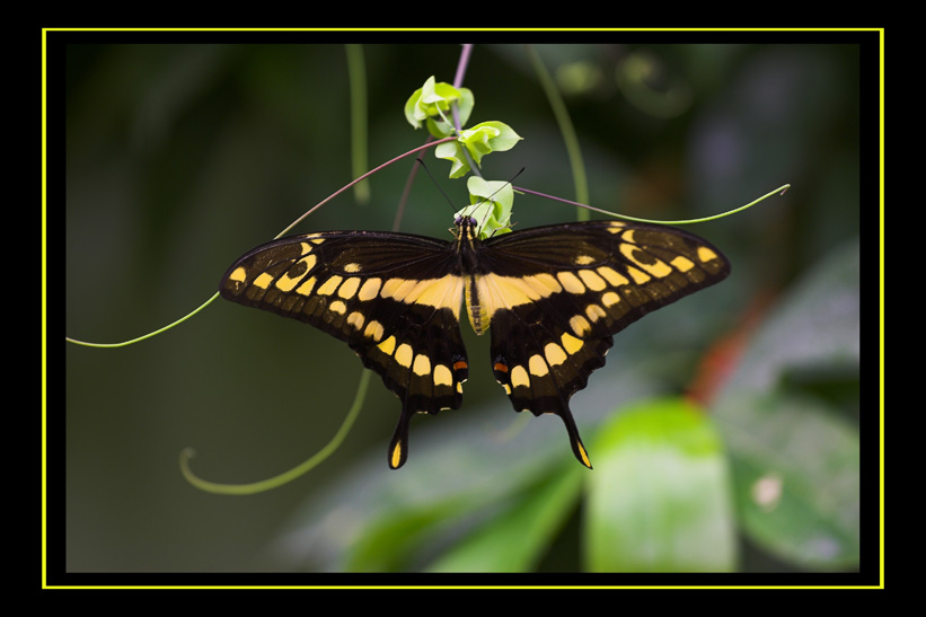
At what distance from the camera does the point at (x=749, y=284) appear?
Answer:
About 45.5 cm
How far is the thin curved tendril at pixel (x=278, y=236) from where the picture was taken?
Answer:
About 27.7 cm
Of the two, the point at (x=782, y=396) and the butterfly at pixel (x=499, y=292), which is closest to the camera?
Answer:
The butterfly at pixel (x=499, y=292)
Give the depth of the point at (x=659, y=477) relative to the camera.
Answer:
About 34.9 cm
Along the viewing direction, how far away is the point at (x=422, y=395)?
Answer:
About 30.8 cm
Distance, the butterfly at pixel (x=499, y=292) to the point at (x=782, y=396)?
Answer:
About 12.5 cm
